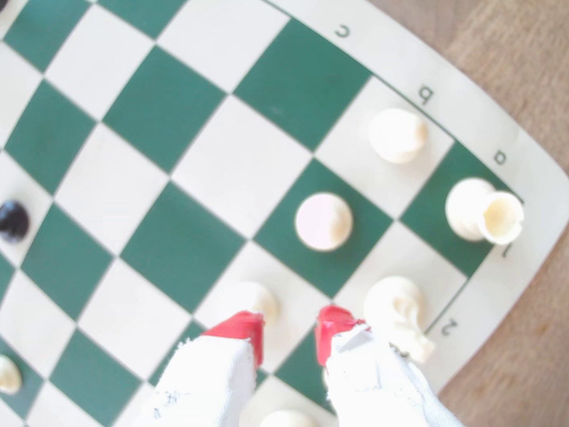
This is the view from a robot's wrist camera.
* **real distance pixel 173,33 to pixel 93,225:** 8.1 cm
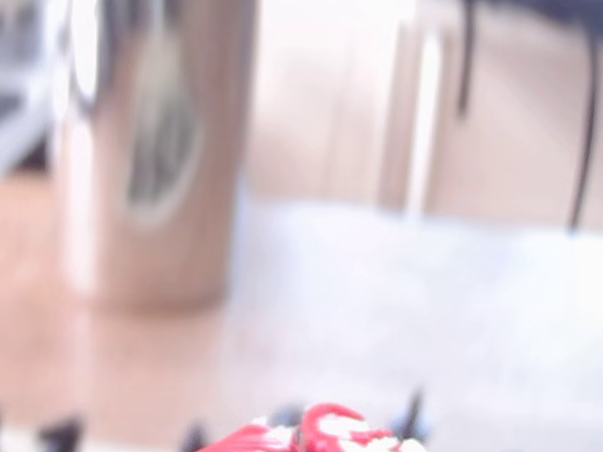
* **real distance pixel 250,346 to pixel 201,11:** 14.8 cm
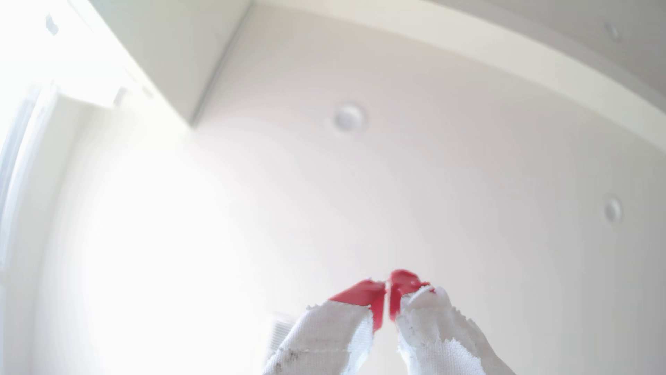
* **real distance pixel 381,138 to pixel 601,191:** 23.1 cm
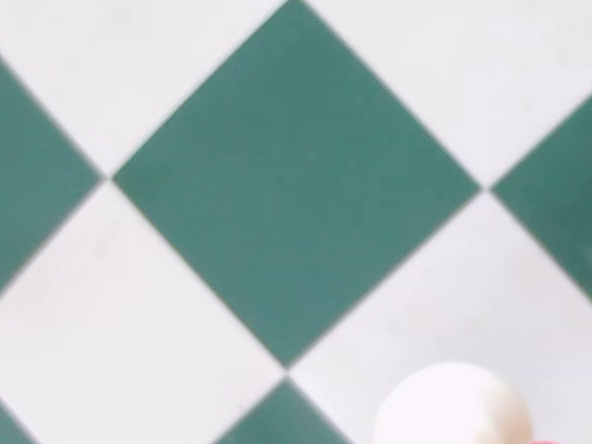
* **real distance pixel 578,121 to pixel 411,108:** 2.2 cm
